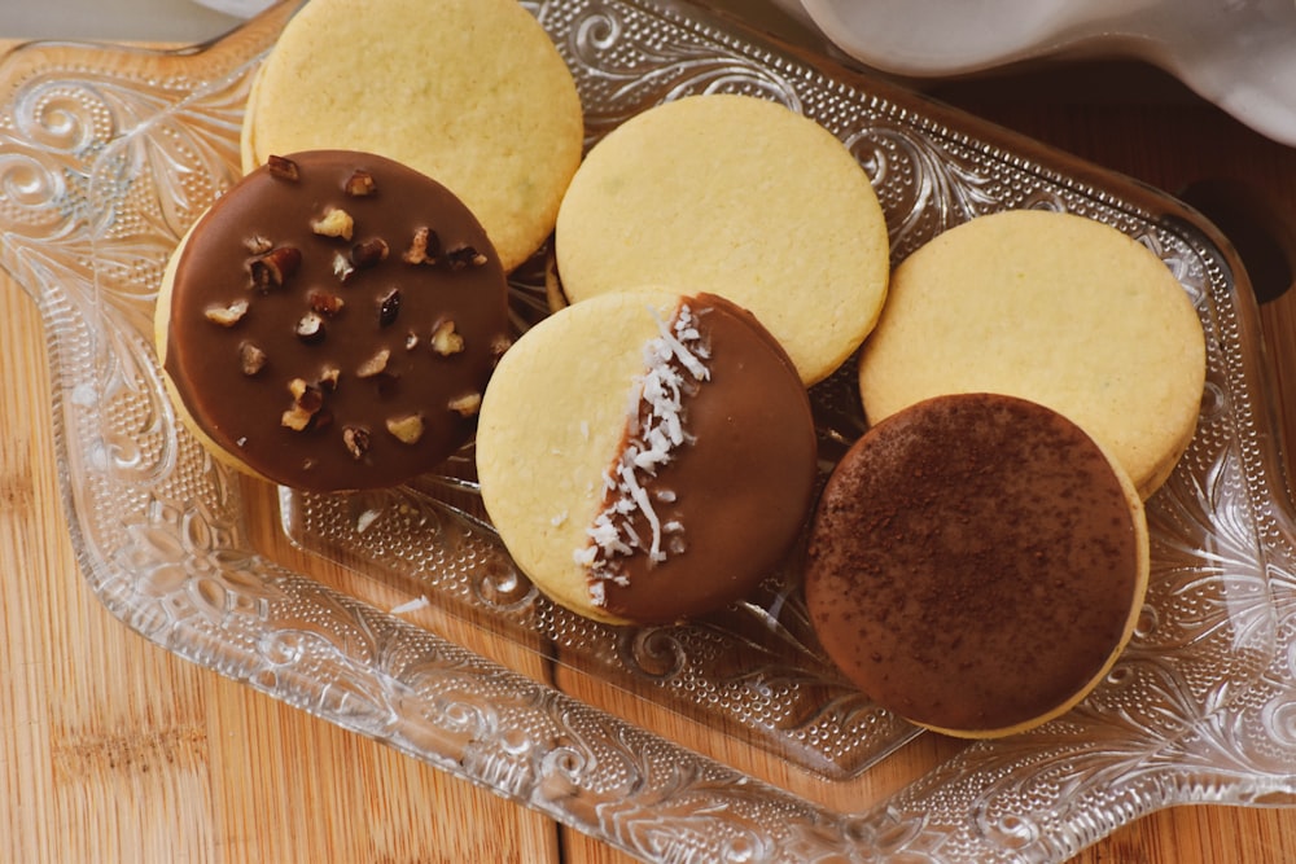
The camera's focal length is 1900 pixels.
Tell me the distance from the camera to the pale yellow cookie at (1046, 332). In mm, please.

Approximately 326 mm.

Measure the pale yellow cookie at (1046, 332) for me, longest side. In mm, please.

Approximately 56 mm.

